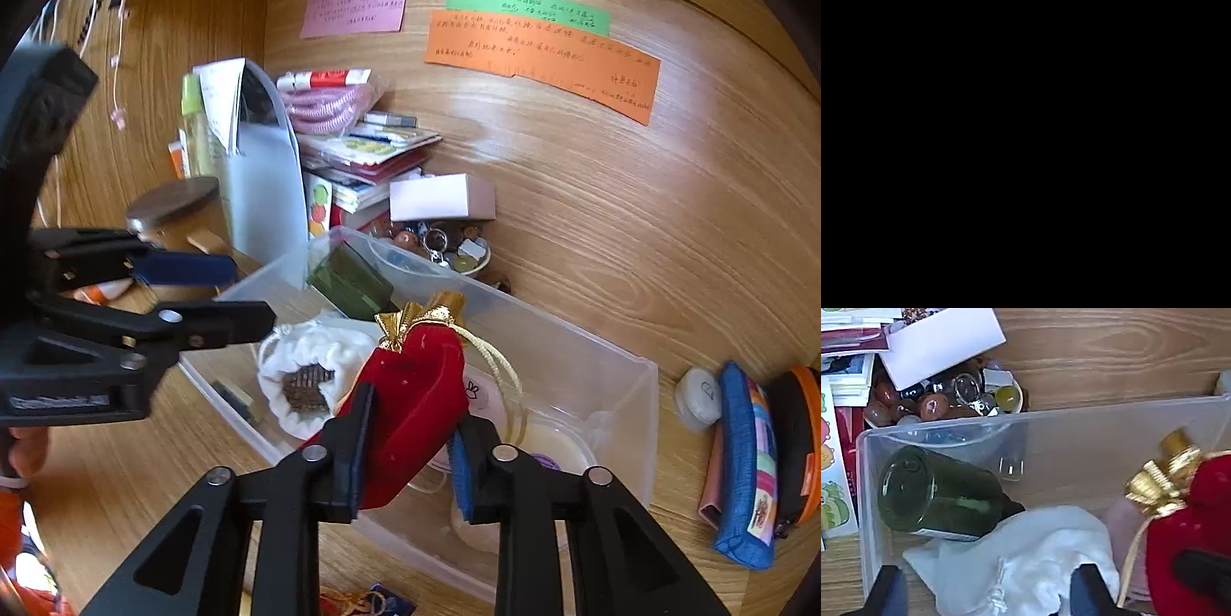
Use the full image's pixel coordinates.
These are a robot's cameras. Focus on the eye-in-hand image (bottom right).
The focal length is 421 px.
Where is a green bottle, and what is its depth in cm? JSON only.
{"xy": [942, 499], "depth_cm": 18.4}
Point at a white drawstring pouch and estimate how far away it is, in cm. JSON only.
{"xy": [1026, 582], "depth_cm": 15.6}
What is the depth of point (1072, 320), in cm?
32.2
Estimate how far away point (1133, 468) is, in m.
0.278
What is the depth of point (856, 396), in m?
0.205
